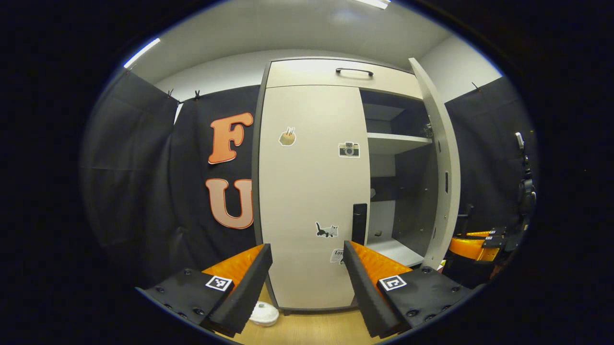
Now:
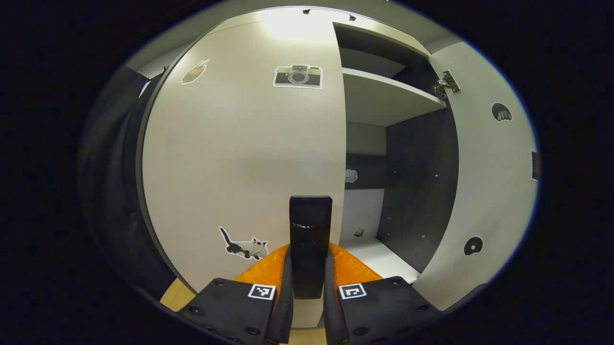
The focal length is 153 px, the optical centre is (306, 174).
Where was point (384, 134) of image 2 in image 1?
[394, 160]
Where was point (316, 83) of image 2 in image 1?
[357, 154]
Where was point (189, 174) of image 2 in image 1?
[298, 197]
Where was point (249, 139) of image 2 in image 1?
[331, 182]
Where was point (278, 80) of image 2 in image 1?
[340, 153]
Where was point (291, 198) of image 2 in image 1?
[353, 205]
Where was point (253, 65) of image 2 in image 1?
[326, 141]
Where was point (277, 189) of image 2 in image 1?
[343, 202]
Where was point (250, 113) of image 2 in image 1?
[330, 170]
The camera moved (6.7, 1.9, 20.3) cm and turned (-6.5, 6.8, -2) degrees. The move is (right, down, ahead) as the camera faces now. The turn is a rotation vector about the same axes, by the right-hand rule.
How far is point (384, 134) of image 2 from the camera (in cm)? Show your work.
Match in image 1: (394, 160)
Lens distortion: too large to triangulate
Estimated depth ~ 43.8 cm
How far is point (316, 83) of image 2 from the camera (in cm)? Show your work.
Match in image 1: (357, 154)
Lens distortion: too large to triangulate
Estimated depth ~ 12.9 cm
